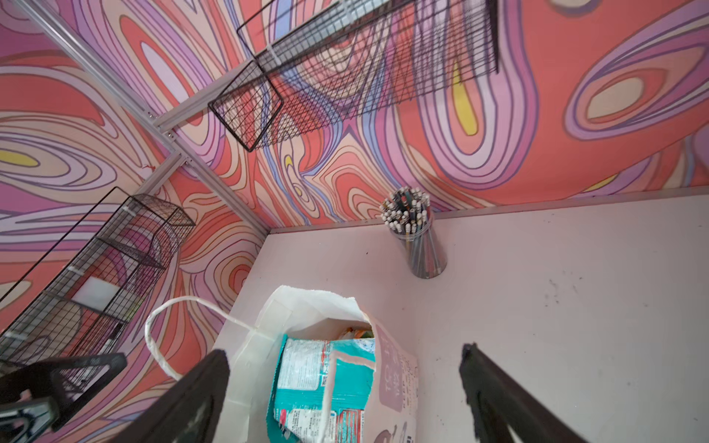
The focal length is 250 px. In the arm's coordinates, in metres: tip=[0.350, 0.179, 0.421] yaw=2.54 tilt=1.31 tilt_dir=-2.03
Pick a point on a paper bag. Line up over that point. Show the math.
Paper bag: pixel (299, 312)
Where the gripper would land: below the picture
Error right in the picture ≈ -0.159 m
Error up in the picture ≈ 0.143 m
Picture right, in the arm's axes = (cos(yaw), sin(yaw)) = (cos(2.54), sin(2.54)) = (-0.824, 0.566)
Picture up, in the arm's axes = (-sin(yaw), cos(yaw)) = (-0.566, -0.824)
Move = error right × picture right + error up × picture up = -0.159 × (-0.824, 0.566) + 0.143 × (-0.566, -0.824) = (0.050, -0.208) m
New position = tip + move = (0.350, 0.179) + (0.050, -0.208) = (0.400, -0.029) m
Length of the move = √(0.050² + (-0.208)²) = 0.214 m
Already lined up (within 0.02 m)? 0.214 ≥ 0.02, so no
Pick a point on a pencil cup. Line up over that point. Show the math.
Pencil cup: pixel (424, 253)
Where the gripper would land: below the picture
Error right in the picture ≈ 0.026 m
Error up in the picture ≈ 0.277 m
Picture right, in the arm's axes = (cos(yaw), sin(yaw)) = (cos(2.54), sin(2.54)) = (-0.824, 0.566)
Picture up, in the arm's axes = (-sin(yaw), cos(yaw)) = (-0.566, -0.824)
Move = error right × picture right + error up × picture up = 0.026 × (-0.824, 0.566) + 0.277 × (-0.566, -0.824) = (-0.178, -0.214) m
New position = tip + move = (0.350, 0.179) + (-0.178, -0.214) = (0.172, -0.035) m
Length of the move = √((-0.178)² + (-0.214)²) = 0.278 m
Already lined up (within 0.02 m)? 0.278 ≥ 0.02, so no
